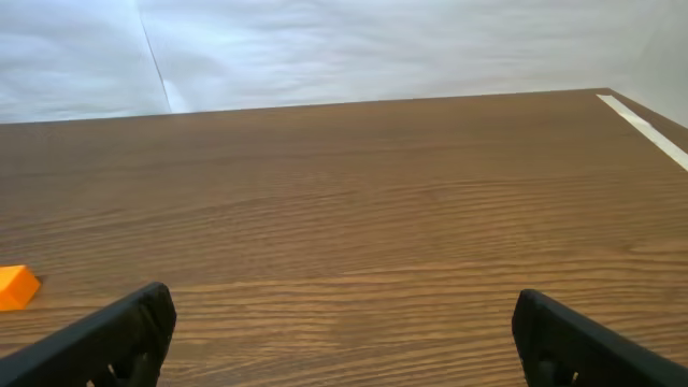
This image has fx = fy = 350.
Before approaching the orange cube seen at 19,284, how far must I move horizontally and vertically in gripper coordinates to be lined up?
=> Left by 275 mm / down by 131 mm.
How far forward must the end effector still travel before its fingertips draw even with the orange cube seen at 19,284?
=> 146 mm.
